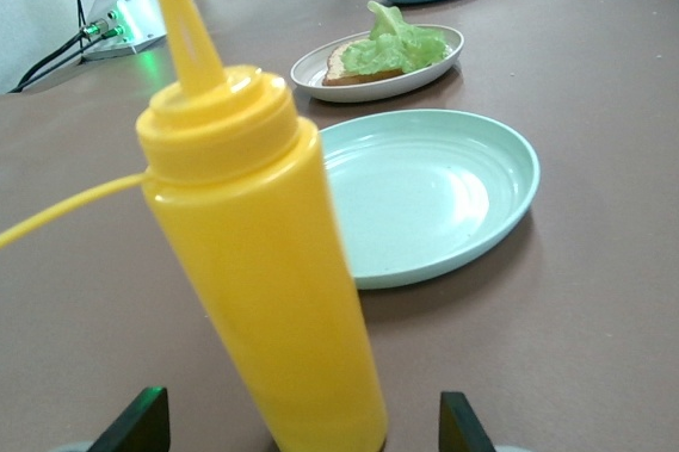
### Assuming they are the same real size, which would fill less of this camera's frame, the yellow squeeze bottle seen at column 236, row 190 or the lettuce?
the lettuce

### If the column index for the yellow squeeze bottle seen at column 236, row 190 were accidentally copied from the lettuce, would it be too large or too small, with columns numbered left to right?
too large

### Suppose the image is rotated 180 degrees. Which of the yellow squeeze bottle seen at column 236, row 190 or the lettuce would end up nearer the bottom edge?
the lettuce

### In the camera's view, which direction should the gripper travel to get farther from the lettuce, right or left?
left

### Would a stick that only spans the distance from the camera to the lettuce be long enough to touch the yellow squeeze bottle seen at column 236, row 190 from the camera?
yes

